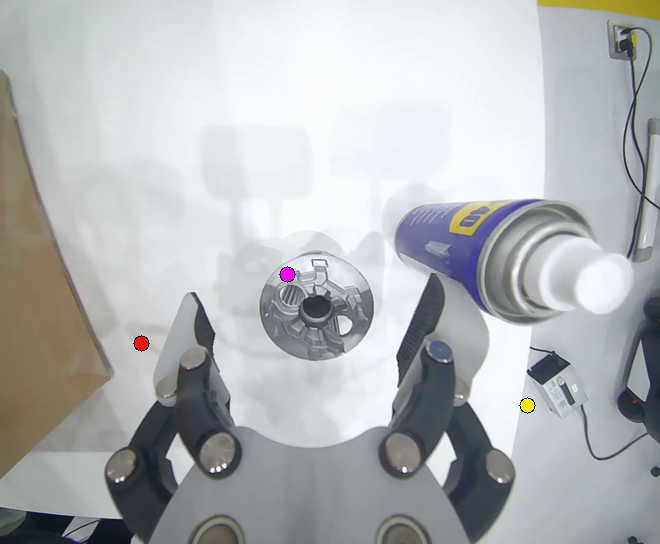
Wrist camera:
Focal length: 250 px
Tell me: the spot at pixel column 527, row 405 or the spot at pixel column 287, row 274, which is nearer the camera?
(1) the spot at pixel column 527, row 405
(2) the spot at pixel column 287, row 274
2
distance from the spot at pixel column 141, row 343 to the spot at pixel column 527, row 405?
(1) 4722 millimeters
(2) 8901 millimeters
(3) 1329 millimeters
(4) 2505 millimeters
3
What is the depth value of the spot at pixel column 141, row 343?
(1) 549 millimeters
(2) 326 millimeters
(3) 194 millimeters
3
